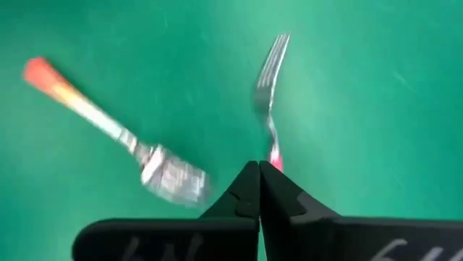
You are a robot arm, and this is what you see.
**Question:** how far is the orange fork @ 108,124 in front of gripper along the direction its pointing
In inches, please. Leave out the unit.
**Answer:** 3.9

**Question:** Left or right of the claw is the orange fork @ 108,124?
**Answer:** left

